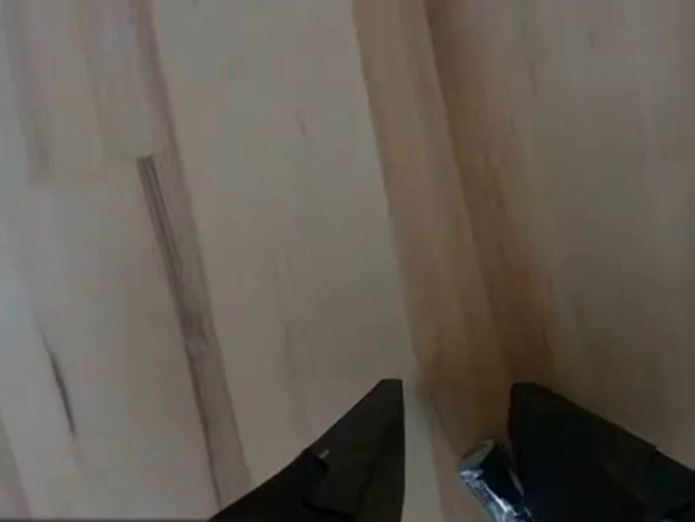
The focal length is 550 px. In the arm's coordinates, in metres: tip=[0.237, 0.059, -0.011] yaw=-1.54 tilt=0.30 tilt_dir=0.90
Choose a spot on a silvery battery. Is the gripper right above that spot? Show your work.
Silvery battery: pixel (494, 497)
Going straight down, the gripper lands at: (459, 405)
Gap right in the image ≈ 0.009 m
Gap up in the image ≈ -0.014 m
Image right, in the arm's axes = (cos(yaw), sin(yaw)) = (cos(-1.54), sin(-1.54)) = (0.031, -1.000)
Image up, in the arm's axes = (-sin(yaw), cos(yaw)) = (1.000, 0.031)
Move = gap right × image right + gap up × image up = 0.009 × (0.031, -1.000) + (-0.014) × (1.000, 0.031) = (-0.014, -0.009) m
Goal = tip + move = (0.237, 0.059) + (-0.014, -0.009) = (0.223, 0.050) m
Length of the move = √((-0.014)² + (-0.009)²) = 0.017 m
Lined up (within 0.02 m)? 0.017 < 0.02, so yes
